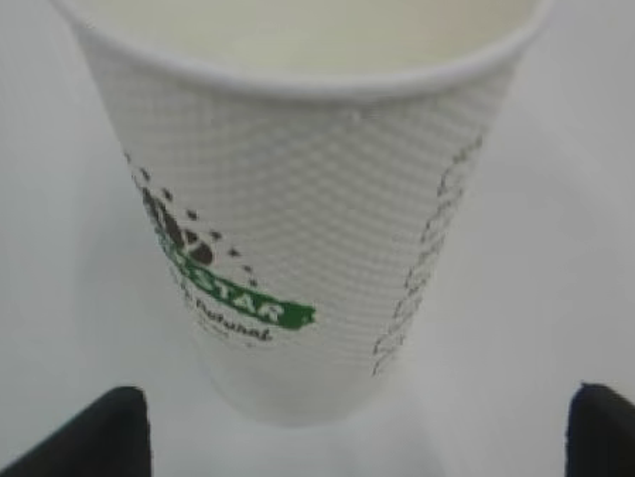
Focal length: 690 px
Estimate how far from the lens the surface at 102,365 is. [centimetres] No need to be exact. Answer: 20 centimetres.
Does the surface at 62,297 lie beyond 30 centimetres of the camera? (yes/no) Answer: No.
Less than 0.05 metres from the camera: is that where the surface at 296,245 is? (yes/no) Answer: No.
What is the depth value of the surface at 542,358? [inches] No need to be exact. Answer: 8 inches.
